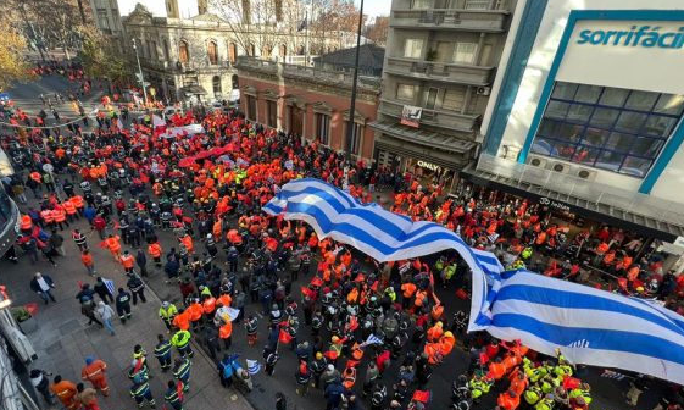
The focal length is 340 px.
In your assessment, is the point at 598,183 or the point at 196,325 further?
the point at 598,183

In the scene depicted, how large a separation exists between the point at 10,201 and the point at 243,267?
11.2m

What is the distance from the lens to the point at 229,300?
11.0 meters

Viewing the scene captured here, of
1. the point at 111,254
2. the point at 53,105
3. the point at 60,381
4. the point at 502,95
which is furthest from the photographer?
the point at 53,105

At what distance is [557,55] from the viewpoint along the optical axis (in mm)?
16021

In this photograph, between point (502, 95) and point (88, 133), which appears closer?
point (502, 95)

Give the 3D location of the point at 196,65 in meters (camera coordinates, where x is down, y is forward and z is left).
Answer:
(-17.54, 41.08, 18.26)

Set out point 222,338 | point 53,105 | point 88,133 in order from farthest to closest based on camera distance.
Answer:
1. point 53,105
2. point 88,133
3. point 222,338

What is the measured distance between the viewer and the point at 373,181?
2293 cm

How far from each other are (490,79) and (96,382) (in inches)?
821

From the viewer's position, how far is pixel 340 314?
11375 millimetres

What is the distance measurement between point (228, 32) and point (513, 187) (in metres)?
40.2

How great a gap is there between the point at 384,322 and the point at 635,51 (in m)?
15.2

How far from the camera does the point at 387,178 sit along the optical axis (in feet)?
74.8

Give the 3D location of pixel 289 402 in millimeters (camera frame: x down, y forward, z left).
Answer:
(5627, 9702, 1519)

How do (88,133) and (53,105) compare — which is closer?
(88,133)

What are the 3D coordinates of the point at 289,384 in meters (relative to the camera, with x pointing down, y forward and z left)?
(5.38, 10.15, 1.59)

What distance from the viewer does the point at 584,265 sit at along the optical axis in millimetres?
16142

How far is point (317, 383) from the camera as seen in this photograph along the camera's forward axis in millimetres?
10082

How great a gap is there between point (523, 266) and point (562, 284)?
114 inches

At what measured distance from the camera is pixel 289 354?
11.0 m

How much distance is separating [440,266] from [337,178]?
30.8 ft

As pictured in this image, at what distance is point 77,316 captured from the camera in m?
11.7
